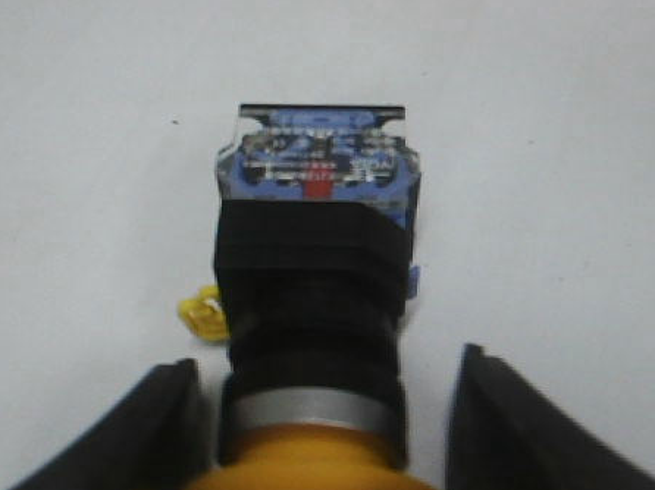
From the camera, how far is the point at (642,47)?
183mm.
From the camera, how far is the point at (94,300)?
145mm.
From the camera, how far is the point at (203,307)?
133mm.
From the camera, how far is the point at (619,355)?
136mm.
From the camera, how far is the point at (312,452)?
93mm.
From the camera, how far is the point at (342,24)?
192mm.
